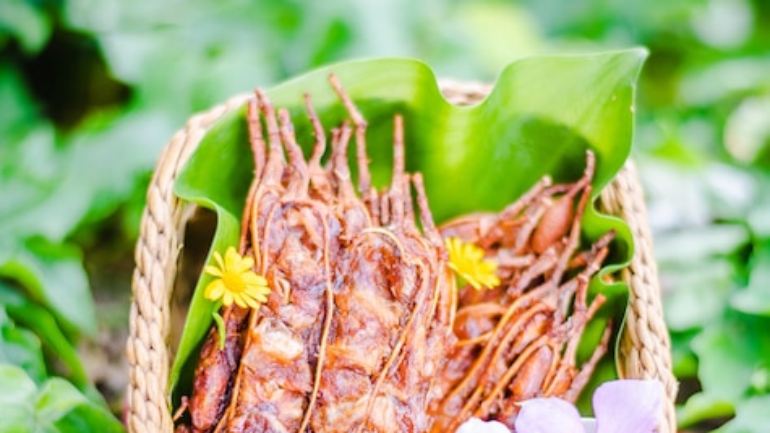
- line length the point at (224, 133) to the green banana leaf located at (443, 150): 66 mm.
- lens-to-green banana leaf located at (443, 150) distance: 406 mm.
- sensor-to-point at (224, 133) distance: 389 mm.
